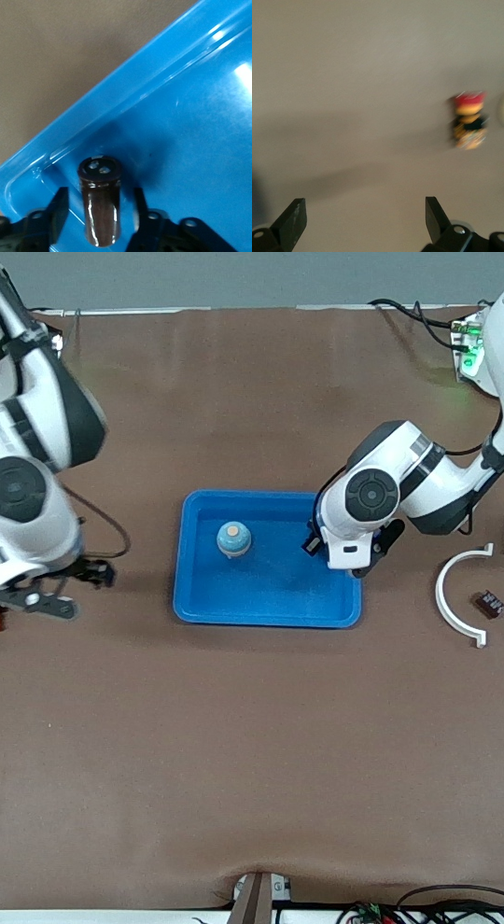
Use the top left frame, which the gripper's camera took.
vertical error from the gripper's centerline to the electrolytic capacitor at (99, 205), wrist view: up 0.019m
